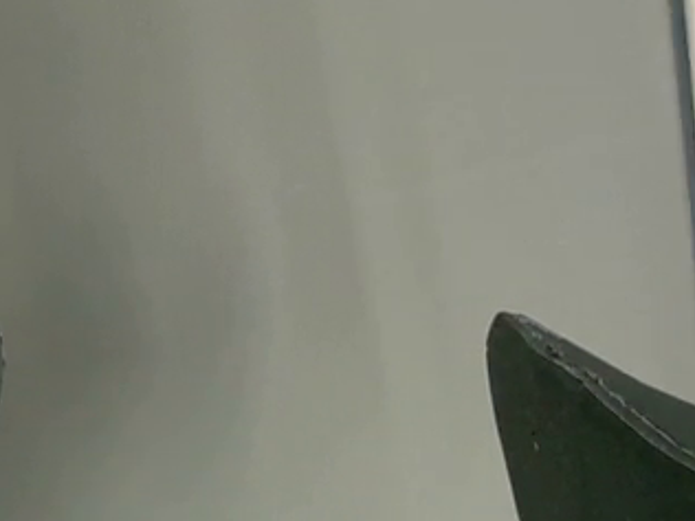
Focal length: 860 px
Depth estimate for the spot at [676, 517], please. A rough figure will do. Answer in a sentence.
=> Relative to the camera, the spot at [676, 517] sits at a depth of 0.09 metres.
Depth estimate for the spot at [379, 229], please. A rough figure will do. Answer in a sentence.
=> Relative to the camera, the spot at [379, 229] sits at a depth of 0.24 metres.
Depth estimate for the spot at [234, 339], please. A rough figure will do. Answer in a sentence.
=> Relative to the camera, the spot at [234, 339] sits at a depth of 0.20 metres.
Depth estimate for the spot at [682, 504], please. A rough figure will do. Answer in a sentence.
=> Relative to the camera, the spot at [682, 504] sits at a depth of 0.09 metres.
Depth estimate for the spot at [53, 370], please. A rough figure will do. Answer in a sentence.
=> Relative to the camera, the spot at [53, 370] sits at a depth of 0.17 metres.
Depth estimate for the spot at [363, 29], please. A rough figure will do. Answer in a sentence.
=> Relative to the camera, the spot at [363, 29] sits at a depth of 0.23 metres.
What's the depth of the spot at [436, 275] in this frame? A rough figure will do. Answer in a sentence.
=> The estimated depth of the spot at [436, 275] from the camera is 0.25 metres.
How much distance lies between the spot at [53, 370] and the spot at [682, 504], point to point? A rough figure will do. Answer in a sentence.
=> The estimated distance from the spot at [682, 504] to the spot at [53, 370] is 0.12 metres.
